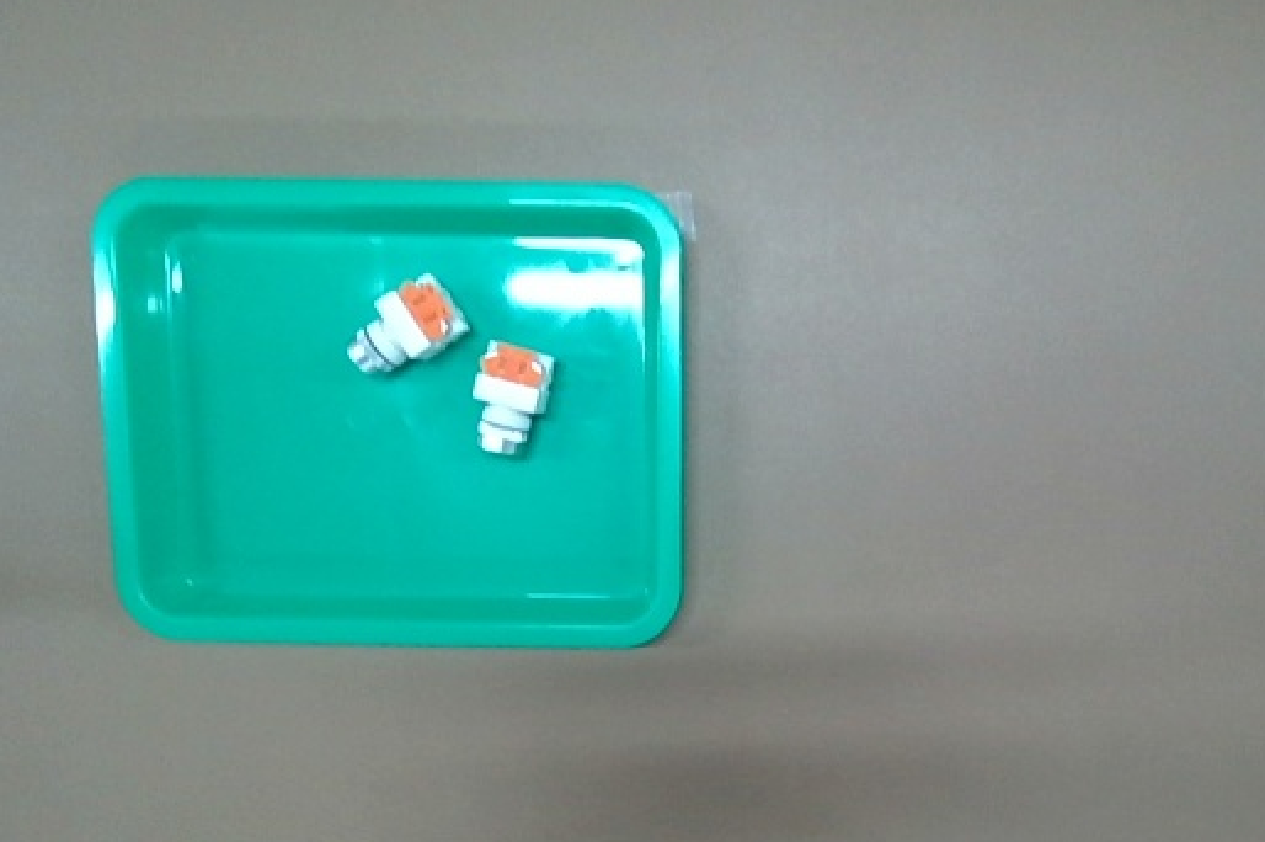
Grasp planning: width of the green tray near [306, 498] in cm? 33.3
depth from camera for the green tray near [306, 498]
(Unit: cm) 57.6
